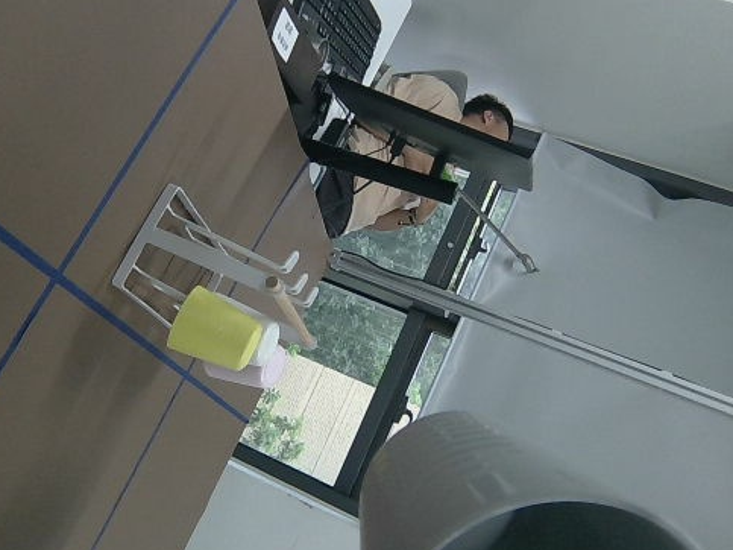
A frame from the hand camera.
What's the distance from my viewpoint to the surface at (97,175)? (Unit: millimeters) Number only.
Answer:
656
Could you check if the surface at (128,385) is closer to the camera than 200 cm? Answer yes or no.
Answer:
yes
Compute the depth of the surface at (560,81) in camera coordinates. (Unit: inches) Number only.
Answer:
105.1
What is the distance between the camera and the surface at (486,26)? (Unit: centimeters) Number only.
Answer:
255.8
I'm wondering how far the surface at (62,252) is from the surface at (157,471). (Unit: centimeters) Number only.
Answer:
51.1
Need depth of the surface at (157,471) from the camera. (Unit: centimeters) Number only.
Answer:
105.0
